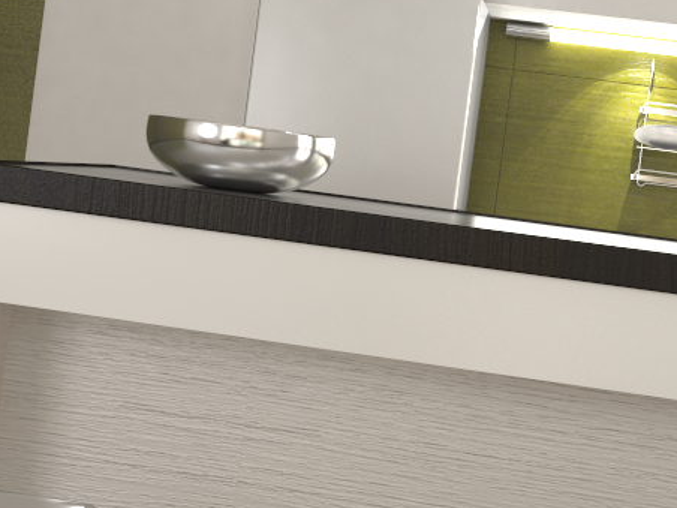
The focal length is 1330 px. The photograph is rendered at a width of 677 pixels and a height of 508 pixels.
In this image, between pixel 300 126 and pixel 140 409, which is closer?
pixel 140 409

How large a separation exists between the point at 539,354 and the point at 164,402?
634 mm

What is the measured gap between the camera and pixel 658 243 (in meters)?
2.20

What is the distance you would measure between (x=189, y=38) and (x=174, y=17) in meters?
0.06

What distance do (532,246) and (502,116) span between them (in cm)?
184

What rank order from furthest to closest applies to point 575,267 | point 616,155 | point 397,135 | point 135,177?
point 616,155, point 397,135, point 135,177, point 575,267

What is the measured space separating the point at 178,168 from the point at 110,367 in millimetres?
331

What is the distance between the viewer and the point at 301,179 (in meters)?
2.14

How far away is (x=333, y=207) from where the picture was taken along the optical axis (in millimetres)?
1997

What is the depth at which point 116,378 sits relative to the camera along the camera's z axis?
2.13m

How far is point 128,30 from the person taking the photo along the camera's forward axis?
3.28 meters

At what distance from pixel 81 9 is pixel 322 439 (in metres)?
1.62

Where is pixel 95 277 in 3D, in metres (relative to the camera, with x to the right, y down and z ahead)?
(-0.34, 0.03, 1.92)

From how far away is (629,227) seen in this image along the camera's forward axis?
3.56 m

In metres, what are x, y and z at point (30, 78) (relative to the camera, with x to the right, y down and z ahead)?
(-0.76, -0.44, 3.33)

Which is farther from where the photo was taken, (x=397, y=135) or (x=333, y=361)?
(x=397, y=135)

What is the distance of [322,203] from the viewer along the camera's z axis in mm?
2117

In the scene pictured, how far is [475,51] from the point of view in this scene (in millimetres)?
3182

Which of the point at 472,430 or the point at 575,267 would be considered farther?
the point at 472,430

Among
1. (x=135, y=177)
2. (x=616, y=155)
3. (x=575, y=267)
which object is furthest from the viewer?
(x=616, y=155)

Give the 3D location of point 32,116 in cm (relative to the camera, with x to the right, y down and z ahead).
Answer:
(-76, -34, 333)

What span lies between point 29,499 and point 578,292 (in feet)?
2.71

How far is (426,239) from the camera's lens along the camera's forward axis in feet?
6.00
